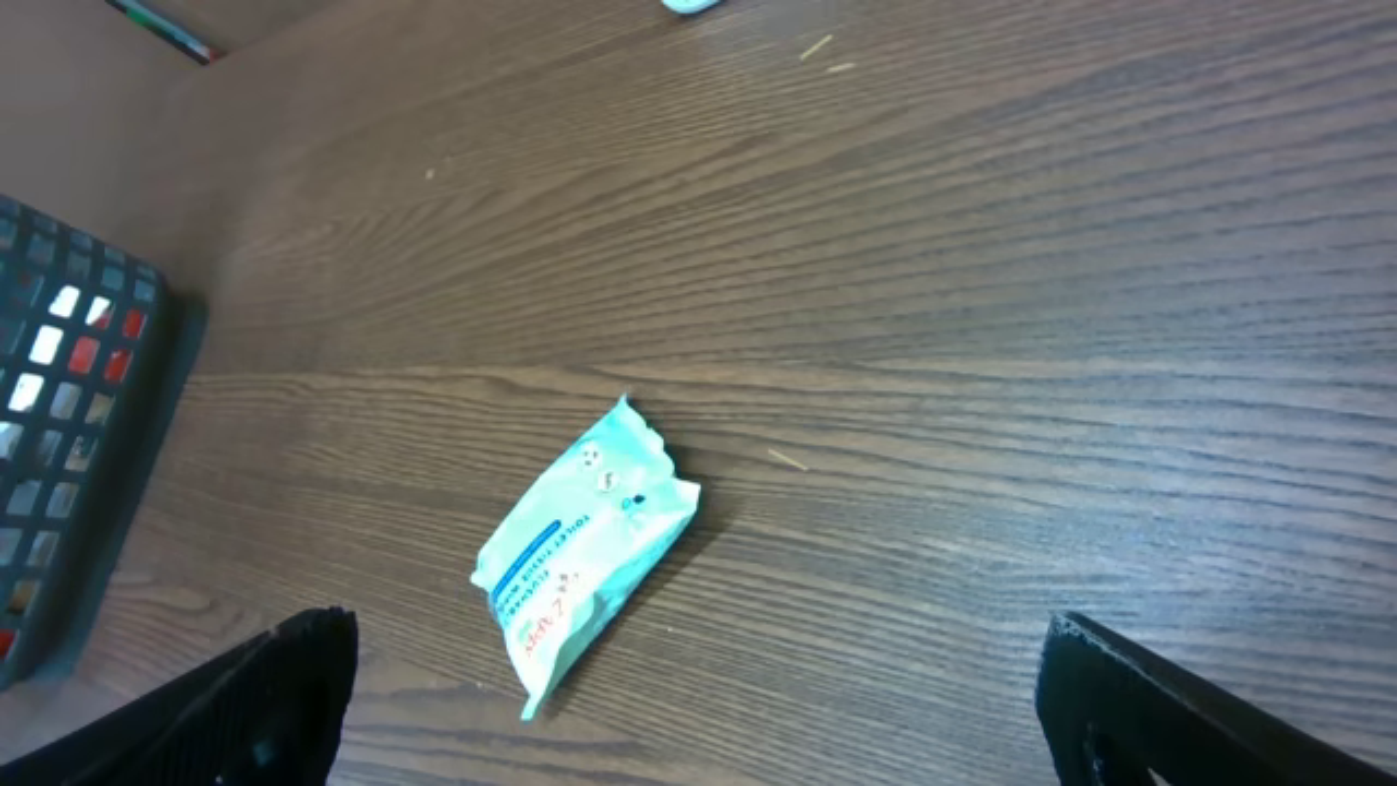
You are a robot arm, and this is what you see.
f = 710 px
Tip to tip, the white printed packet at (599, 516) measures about 0.109 metres.
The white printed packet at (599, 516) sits 0.300 metres from the camera.
